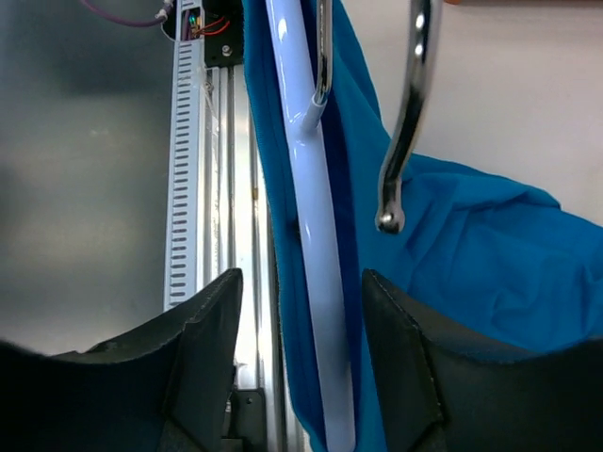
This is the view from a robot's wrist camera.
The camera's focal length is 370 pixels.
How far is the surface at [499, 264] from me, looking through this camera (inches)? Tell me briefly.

Estimated at 13.7 inches.

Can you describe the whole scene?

Two dark gripper fingers reach in from the bottom, on either side of a long pale bar with a shiny metal hook near the top. Cloth is draped around the bar and spreads over a pale surface on the right. On the left are metal rails and a slotted strip, next to a plain grey area.

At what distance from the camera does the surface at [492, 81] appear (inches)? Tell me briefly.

About 16.9 inches.

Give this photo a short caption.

Gripper over a pale bar and draped cloth

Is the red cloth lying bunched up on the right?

The cloth there is blue, not red.

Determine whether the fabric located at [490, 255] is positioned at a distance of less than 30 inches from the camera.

yep

